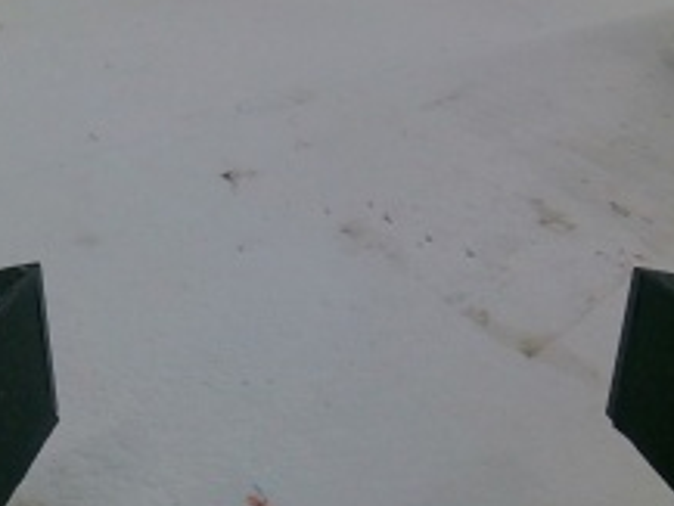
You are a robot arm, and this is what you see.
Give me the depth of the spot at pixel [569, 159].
0.303 m

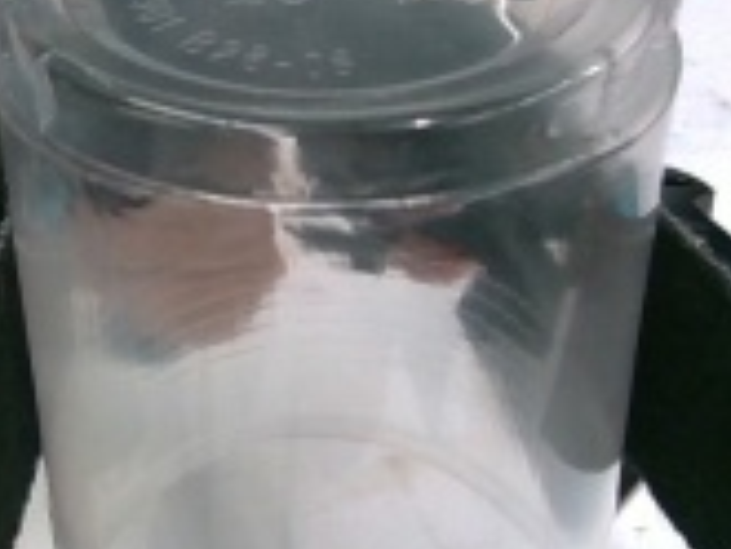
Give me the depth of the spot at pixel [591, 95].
0.065 m

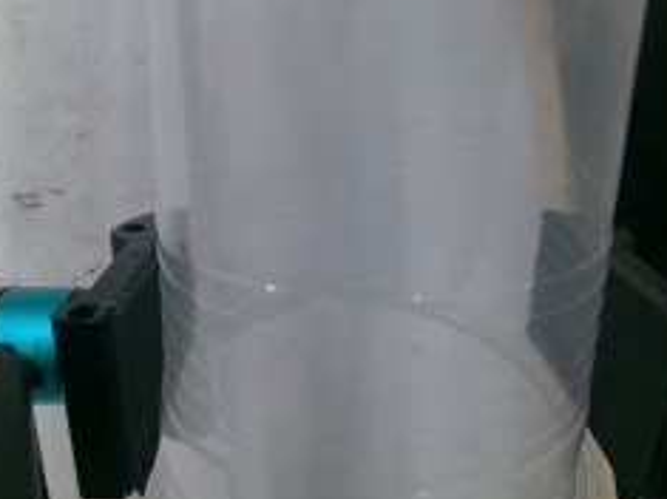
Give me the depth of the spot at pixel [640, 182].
0.350 m

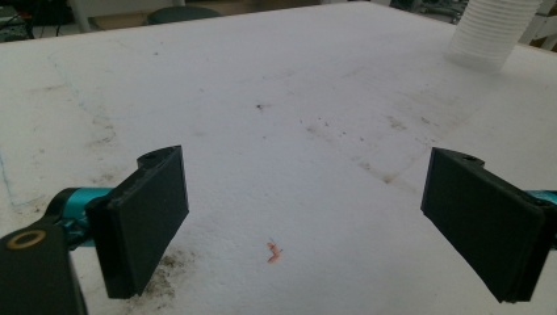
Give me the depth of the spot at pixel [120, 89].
0.246 m

